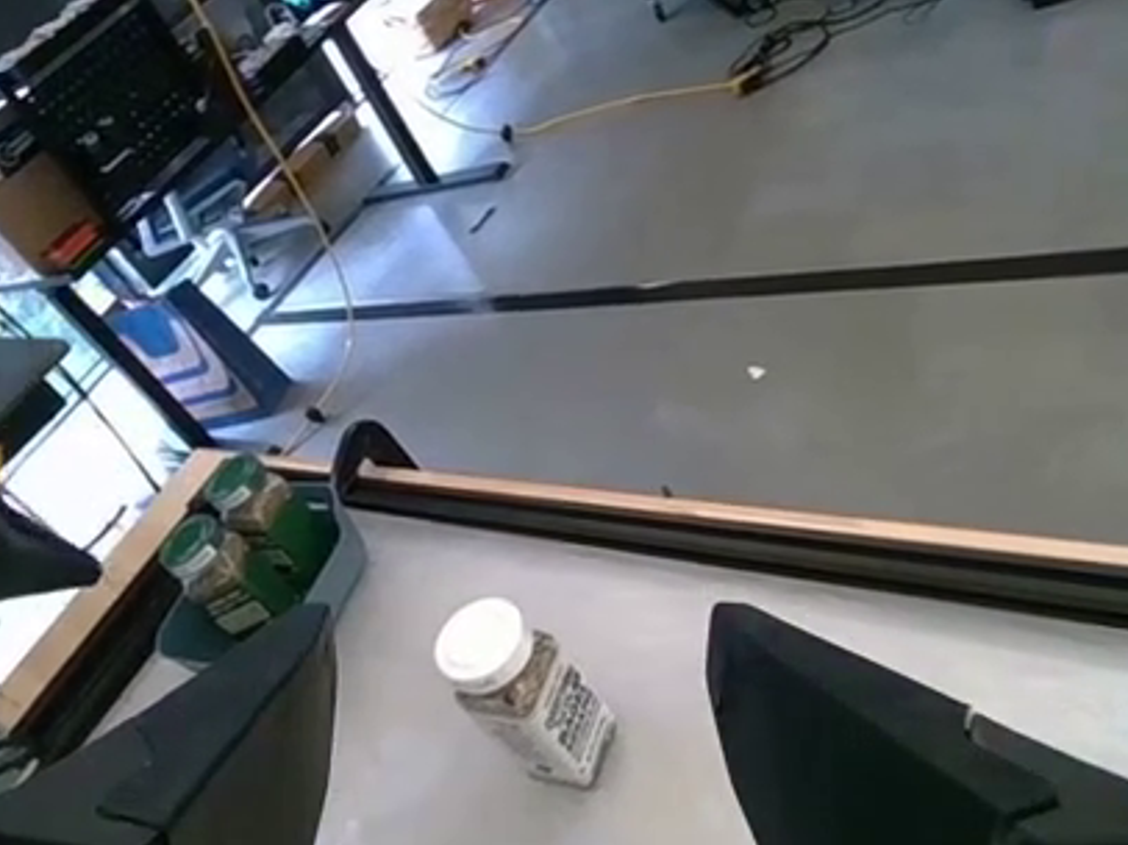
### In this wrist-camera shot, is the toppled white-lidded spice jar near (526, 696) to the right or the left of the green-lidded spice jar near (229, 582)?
Right

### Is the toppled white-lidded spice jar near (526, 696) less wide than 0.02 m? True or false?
False

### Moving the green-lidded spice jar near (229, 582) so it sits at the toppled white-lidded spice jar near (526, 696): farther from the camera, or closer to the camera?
Closer

